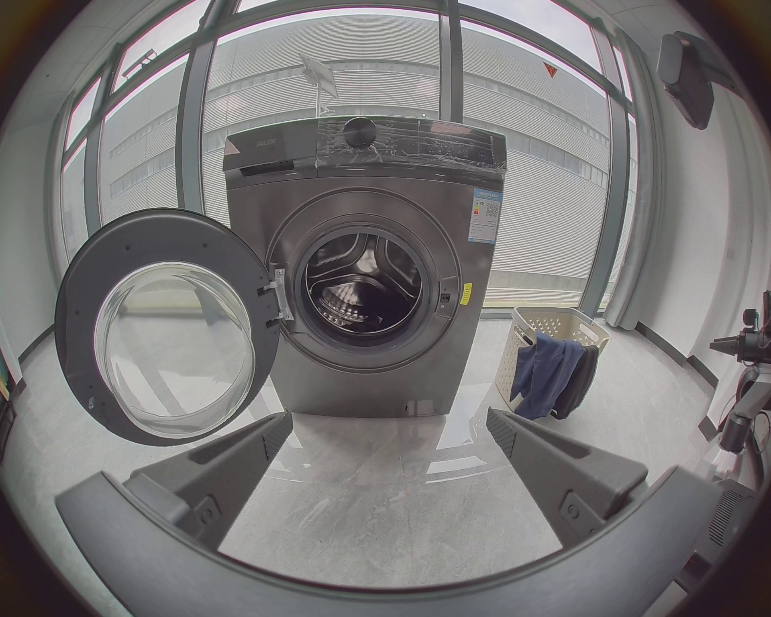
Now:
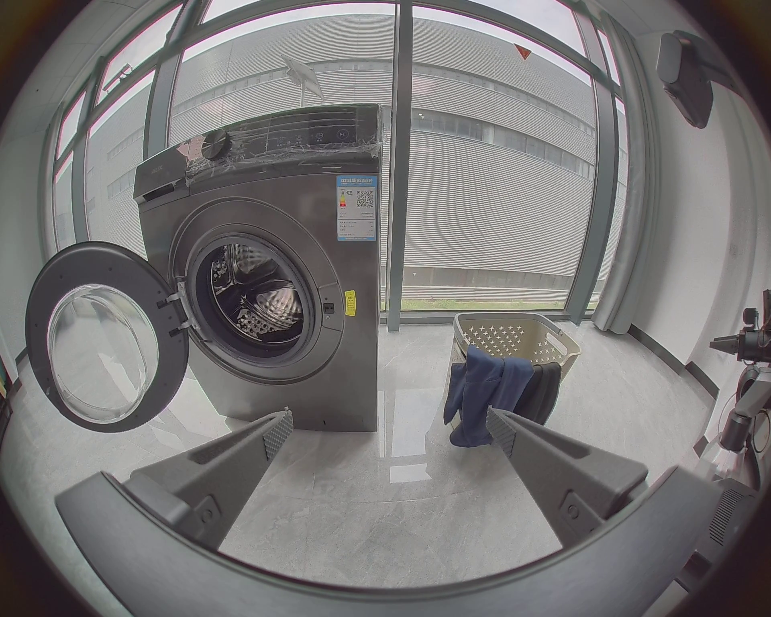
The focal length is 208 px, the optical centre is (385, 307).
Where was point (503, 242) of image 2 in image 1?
[530, 245]
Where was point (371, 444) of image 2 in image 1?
[445, 425]
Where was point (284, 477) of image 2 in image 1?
[372, 465]
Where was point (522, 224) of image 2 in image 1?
[546, 229]
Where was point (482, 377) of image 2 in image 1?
[550, 355]
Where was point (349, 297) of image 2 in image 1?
[467, 289]
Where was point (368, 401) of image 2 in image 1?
[452, 384]
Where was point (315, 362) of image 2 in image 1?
[417, 349]
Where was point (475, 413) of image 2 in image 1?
[542, 386]
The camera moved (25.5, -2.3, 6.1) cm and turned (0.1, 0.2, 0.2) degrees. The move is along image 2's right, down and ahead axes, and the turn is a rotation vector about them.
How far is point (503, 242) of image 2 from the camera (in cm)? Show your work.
Match in image 1: (530, 245)
Lens distortion: too large to triangulate
Depth by eye ≈ 117.4 cm
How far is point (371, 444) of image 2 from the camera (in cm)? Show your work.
Match in image 1: (445, 425)
Lens distortion: too large to triangulate
Depth by eye ≈ 60.2 cm
